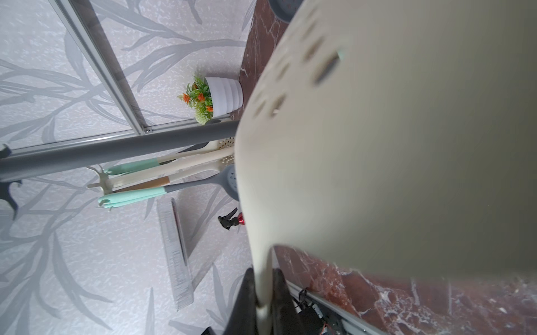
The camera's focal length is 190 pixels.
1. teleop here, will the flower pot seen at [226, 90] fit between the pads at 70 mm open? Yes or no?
no
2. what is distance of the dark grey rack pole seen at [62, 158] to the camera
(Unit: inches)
6.7 in
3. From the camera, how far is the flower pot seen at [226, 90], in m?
0.638 m
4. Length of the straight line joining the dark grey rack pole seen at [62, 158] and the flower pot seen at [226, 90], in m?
0.529 m
